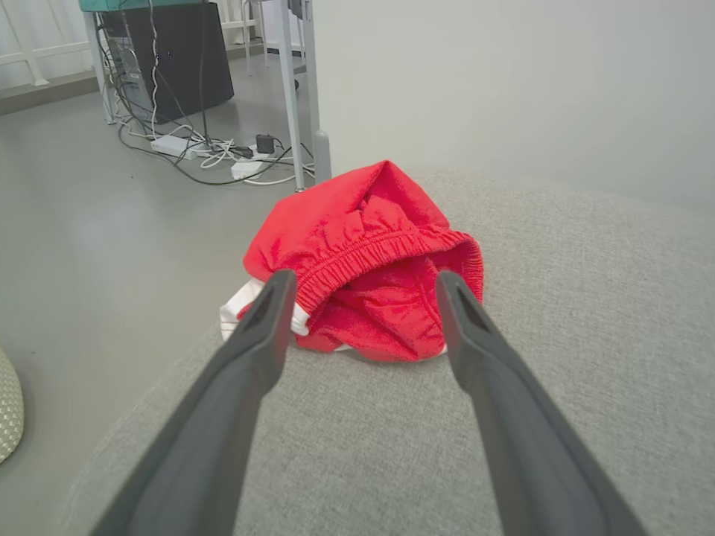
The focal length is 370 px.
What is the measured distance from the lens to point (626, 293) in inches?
9.49

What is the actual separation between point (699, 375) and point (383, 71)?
71.1cm

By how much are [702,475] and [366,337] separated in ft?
0.558

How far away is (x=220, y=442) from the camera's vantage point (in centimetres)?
6.3

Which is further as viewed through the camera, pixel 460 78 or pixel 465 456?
pixel 460 78

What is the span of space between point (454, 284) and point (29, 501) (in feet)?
2.335

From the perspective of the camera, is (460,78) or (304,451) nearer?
(304,451)

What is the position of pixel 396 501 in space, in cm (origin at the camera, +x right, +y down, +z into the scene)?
(1.7, 10.3, 16.0)

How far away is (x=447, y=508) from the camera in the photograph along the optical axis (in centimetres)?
15.5

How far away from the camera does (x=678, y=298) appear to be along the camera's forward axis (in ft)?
0.766

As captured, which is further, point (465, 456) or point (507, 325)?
point (507, 325)

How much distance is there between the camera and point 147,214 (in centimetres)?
107.2

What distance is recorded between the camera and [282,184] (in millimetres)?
1167

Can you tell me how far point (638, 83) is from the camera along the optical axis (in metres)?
0.512

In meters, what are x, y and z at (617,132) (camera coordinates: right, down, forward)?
(0.428, -0.223, 0.564)

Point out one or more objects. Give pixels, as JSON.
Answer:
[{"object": "dark cabinet", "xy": [176, 59]}, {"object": "floor", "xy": [49, 224]}]

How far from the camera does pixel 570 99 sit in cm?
57.2

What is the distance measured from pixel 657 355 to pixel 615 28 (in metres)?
0.538
